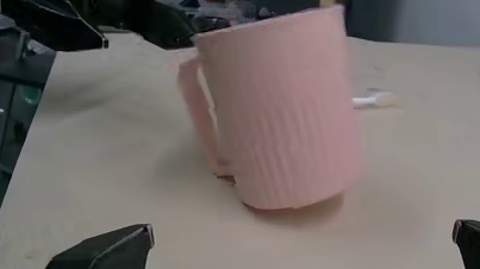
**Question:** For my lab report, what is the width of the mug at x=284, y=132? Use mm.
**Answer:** It measures about 91 mm.

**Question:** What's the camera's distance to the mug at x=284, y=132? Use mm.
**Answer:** That's 239 mm.

